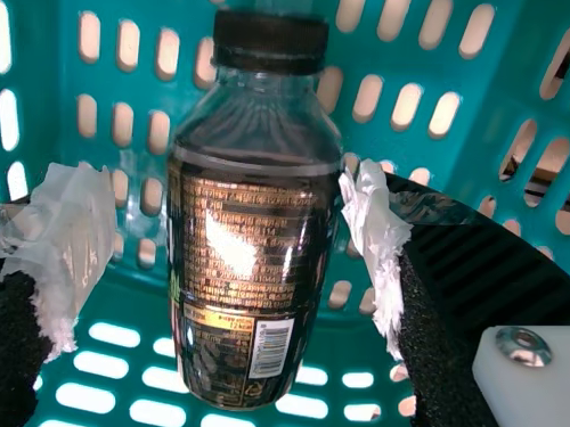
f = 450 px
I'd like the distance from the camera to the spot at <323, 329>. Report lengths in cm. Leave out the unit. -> 26.4
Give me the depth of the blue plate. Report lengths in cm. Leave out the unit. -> not in the image
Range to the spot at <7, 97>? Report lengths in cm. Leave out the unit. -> 17.1
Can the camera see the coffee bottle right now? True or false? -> true
